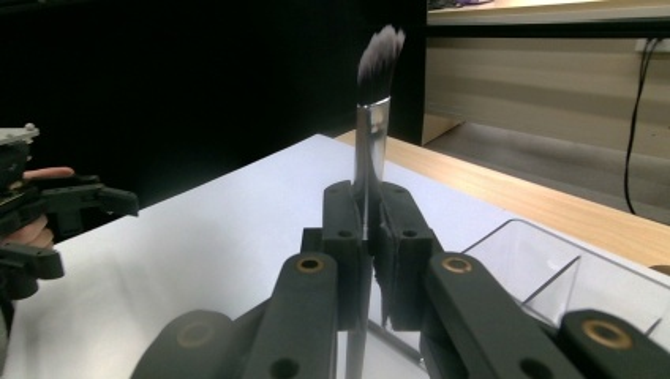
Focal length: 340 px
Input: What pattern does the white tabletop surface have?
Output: It looks plain, with no obvious pattern.
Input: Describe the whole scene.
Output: A dark gripper holds a brush with a silvery metal section over a white surface on a wooden table. A clear divided container sits to the right, and part of another gripper with a hand shows at the left. The background is black on the left, with a pale panel and a hanging black cable on the right.
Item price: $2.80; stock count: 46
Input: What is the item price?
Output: $2.80
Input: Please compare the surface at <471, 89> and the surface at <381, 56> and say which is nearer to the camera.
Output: the surface at <381, 56>
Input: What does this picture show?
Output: A dark gripper holds a brush upright above a white surface, beside a clear plastic tray.
